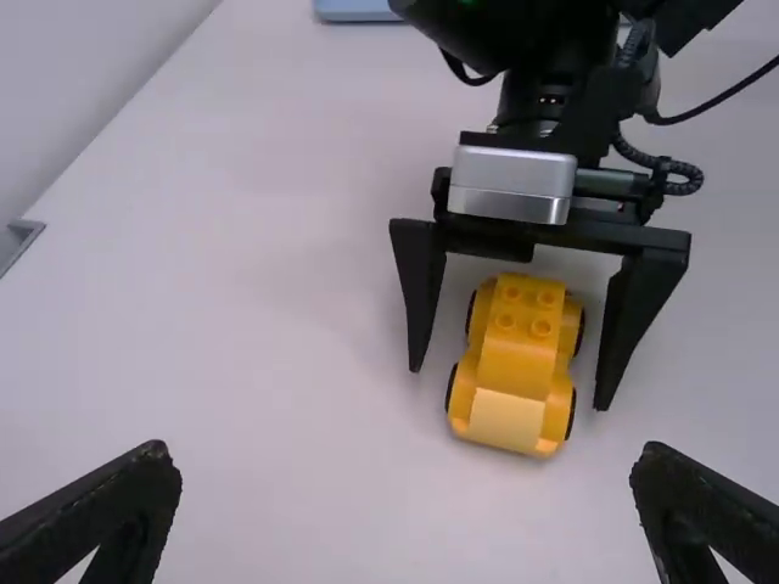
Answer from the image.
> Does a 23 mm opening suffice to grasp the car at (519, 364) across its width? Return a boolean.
False
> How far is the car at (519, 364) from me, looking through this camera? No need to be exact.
Roughly 21 cm.
